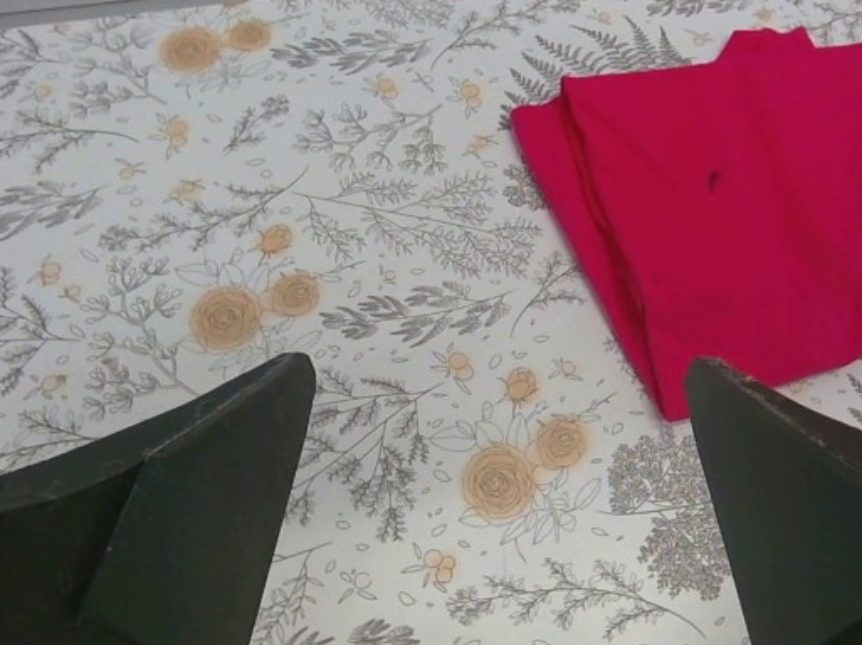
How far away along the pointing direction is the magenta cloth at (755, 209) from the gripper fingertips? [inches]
Roughly 8.8 inches.
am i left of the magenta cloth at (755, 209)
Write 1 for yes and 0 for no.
1
